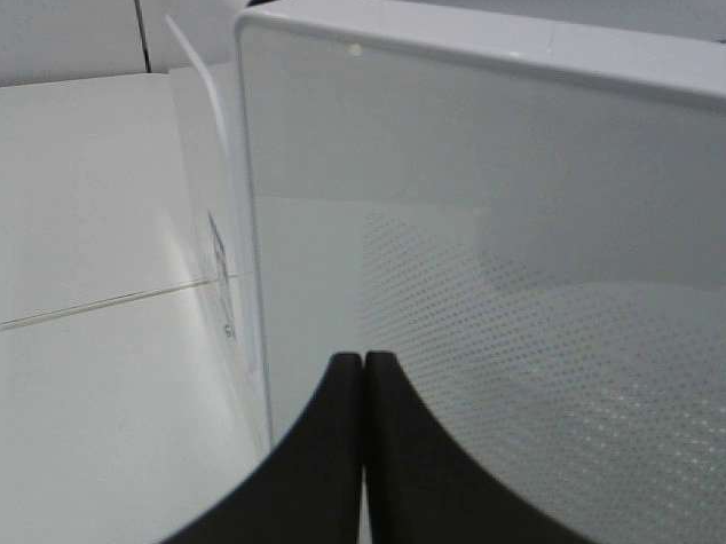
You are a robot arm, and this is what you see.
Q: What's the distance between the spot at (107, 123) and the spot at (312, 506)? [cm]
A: That's roughly 74.5 centimeters.
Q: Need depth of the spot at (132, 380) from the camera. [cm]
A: It's 37.2 centimeters away.
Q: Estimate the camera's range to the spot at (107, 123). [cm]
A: It's about 70.7 centimeters away.
